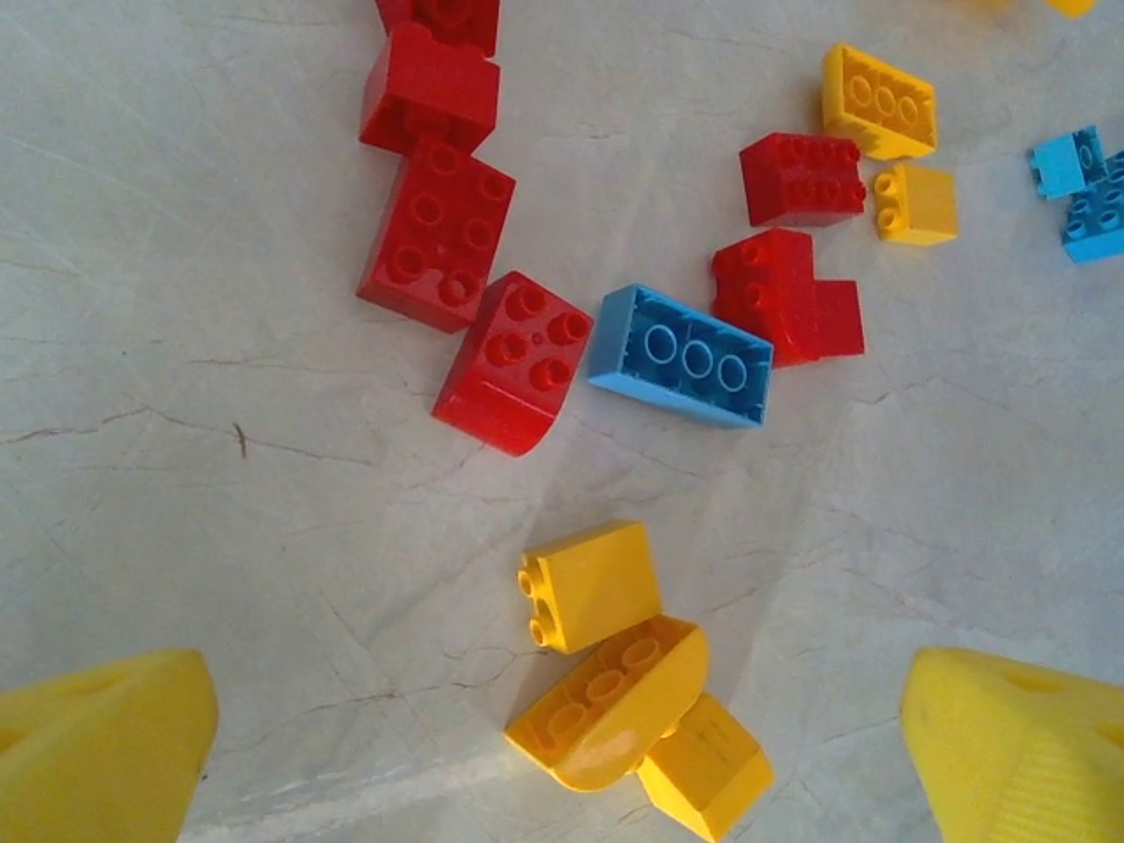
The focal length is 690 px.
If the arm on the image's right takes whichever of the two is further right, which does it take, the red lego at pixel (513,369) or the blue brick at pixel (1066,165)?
The blue brick
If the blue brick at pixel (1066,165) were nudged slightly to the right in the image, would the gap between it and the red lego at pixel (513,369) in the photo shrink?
No
